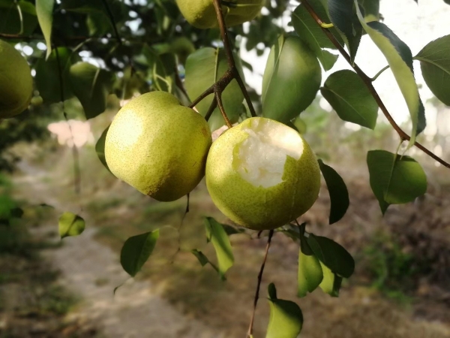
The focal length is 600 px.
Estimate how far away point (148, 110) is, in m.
0.420
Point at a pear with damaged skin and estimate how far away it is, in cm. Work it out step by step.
Position in the image: (262, 174)
Opposite edges: (210, 152), (316, 198)
Size in the image = sqrt((316 - 210)**2 + (198 - 152)**2) = 116 px
True size ~ 7.7 cm
Distance from the camera = focal length * true size / size in the image = 600 * 7.7 / 116 = 39.8 cm
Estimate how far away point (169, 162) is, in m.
0.403
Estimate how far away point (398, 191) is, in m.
0.444
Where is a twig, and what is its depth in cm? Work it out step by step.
Position in the image: (65, 116)
Opposite edges: (55, 48), (79, 194)
Size in the image = sqrt((79 - 55)**2 + (194 - 48)**2) = 148 px
True size ~ 14.5 cm
Distance from the camera = focal length * true size / size in the image = 600 * 14.5 / 148 = 58.8 cm
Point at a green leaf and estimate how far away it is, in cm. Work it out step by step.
Position in the image: (289, 79)
Opposite edges: (280, 122), (298, 37)
Size in the image = sqrt((298 - 280)**2 + (122 - 37)**2) = 87 px
True size ~ 6.3 cm
Distance from the camera = focal length * true size / size in the image = 600 * 6.3 / 87 = 43.4 cm
